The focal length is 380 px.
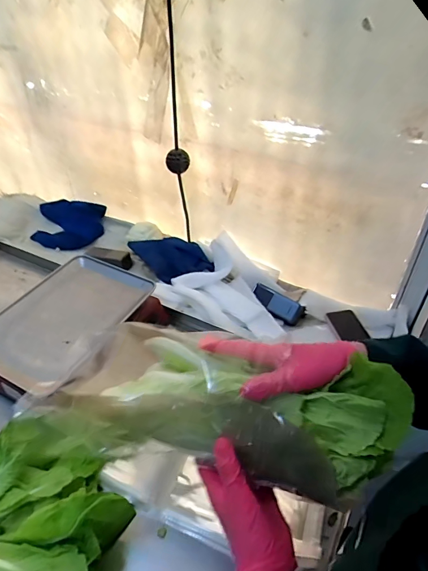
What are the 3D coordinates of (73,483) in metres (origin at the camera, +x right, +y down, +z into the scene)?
(-0.213, 0.300, 0.572)

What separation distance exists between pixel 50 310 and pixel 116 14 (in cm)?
65.7

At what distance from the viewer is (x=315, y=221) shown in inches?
35.60

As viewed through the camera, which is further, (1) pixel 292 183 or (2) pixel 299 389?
(1) pixel 292 183

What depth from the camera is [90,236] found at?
119.1 cm

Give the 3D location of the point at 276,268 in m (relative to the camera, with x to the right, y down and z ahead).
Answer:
(0.169, -0.045, 1.030)

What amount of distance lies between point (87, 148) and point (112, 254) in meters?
0.339

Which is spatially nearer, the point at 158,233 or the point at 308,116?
the point at 308,116

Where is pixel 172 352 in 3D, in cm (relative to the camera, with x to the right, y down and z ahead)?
(-5.2, 8.4, 47.2)

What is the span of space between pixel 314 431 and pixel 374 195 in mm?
595

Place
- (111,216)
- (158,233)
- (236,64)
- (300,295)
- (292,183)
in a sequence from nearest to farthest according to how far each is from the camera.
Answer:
(236,64) → (292,183) → (300,295) → (158,233) → (111,216)

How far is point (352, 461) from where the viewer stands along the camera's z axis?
34.7cm

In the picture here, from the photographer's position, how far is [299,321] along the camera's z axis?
0.962m

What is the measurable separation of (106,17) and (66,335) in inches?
27.85

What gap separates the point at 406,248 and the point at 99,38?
85.5cm

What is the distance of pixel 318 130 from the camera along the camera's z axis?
2.628 feet

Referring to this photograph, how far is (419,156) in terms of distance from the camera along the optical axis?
2.353ft

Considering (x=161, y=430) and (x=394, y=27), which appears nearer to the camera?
(x=161, y=430)

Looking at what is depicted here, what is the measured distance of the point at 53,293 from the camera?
779mm

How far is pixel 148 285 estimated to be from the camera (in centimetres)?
83.4

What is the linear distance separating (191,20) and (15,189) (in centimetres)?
95.2

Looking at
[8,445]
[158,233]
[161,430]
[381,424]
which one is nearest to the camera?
[381,424]

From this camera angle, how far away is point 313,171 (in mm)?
844
